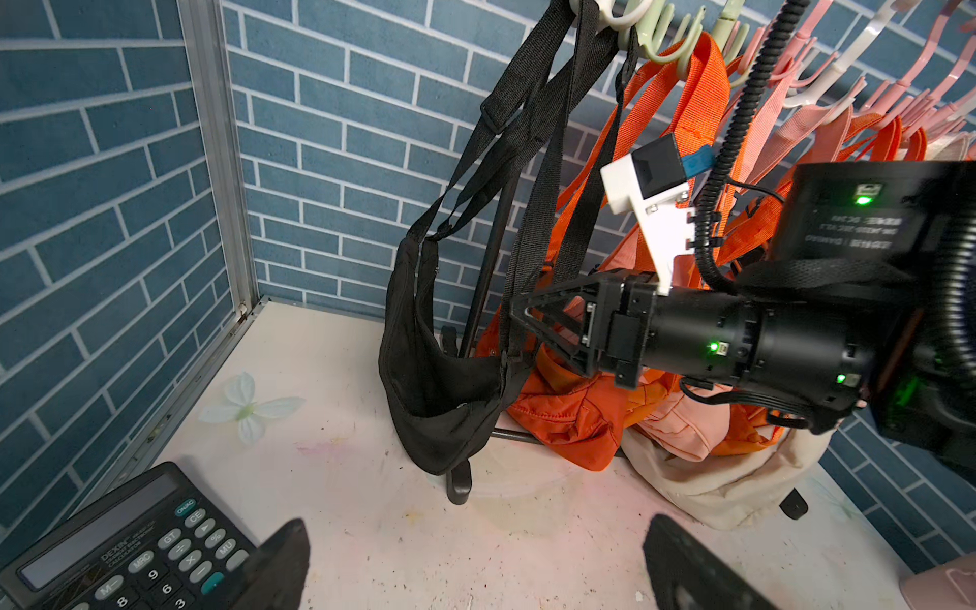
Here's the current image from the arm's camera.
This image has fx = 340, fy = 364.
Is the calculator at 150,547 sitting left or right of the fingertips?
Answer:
Left, no doubt.
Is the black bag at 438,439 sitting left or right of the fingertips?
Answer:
Left, no doubt.
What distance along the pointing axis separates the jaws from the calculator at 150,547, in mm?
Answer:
About 123 mm, forward only.
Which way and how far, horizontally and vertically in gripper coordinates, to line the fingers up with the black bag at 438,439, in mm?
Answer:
Move the gripper 41 mm left and 180 mm down.
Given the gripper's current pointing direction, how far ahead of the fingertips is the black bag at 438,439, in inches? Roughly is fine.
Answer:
Approximately 8 in.
